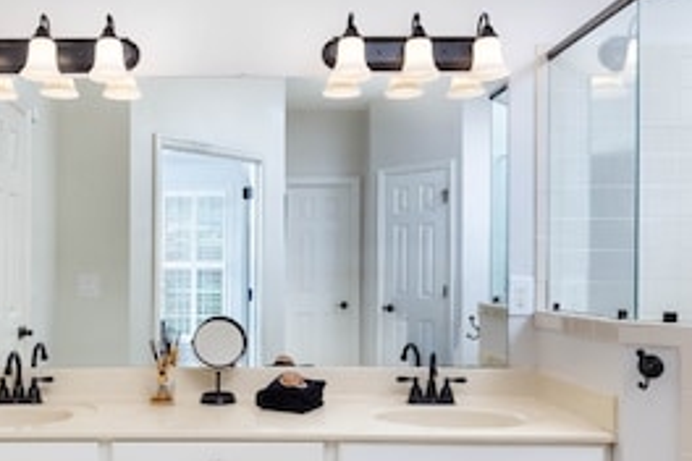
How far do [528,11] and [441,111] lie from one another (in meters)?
0.45

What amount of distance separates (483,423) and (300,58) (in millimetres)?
1349

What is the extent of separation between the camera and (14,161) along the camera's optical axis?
8.37 ft

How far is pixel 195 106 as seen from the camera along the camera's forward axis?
261cm

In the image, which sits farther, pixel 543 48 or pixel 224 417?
pixel 543 48

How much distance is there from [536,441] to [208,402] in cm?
102

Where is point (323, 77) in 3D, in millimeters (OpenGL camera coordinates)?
(-80, 514, -2623)

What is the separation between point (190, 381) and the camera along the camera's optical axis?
2.51 meters

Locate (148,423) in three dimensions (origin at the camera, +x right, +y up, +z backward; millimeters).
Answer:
(-564, -549, -2120)

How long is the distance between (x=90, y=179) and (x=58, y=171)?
11 cm

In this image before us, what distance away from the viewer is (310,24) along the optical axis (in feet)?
8.66

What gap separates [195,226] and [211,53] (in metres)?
0.59

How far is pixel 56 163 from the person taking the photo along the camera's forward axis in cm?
256

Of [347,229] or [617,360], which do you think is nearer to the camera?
[617,360]

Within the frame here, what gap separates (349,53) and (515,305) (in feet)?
3.29

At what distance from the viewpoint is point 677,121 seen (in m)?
2.26

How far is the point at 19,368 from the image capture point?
2444mm

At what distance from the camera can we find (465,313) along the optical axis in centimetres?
261

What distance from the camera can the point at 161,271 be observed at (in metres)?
2.55

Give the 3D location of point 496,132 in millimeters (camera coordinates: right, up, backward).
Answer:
(512, 330, -2653)

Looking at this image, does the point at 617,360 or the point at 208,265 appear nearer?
the point at 617,360
